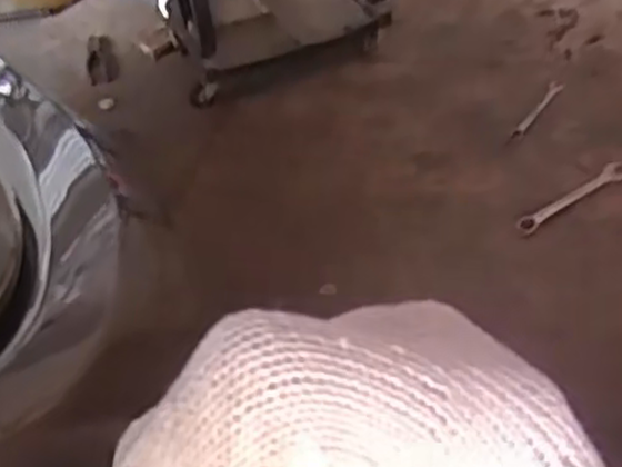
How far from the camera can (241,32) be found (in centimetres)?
145.9

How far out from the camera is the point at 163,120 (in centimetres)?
133.3

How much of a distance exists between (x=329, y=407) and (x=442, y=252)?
949mm

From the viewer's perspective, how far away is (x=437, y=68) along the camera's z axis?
1.454 meters

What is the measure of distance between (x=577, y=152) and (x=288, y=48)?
508 millimetres

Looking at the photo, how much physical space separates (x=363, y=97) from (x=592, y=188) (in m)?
0.387

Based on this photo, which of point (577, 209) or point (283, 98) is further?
point (283, 98)

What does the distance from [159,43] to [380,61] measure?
43.1 centimetres

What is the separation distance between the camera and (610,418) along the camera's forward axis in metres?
0.874

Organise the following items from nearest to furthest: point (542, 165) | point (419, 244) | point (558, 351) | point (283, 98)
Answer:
1. point (558, 351)
2. point (419, 244)
3. point (542, 165)
4. point (283, 98)

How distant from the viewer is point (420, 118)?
4.322 ft

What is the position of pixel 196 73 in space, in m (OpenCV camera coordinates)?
(-0.193, -0.267, 1.442)

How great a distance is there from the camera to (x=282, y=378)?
11.6cm

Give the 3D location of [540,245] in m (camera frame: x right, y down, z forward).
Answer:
(0.284, 0.014, 1.075)

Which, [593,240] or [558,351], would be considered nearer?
[558,351]

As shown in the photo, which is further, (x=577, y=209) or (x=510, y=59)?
(x=510, y=59)

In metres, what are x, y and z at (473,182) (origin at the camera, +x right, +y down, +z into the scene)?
(0.219, -0.068, 1.167)

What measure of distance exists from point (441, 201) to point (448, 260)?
12.5cm

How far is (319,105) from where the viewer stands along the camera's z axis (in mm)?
1332

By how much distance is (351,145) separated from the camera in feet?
4.126

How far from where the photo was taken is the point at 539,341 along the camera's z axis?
3.086ft

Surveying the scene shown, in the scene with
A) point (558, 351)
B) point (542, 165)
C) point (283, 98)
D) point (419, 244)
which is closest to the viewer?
point (558, 351)

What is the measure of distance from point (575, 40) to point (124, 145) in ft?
2.595
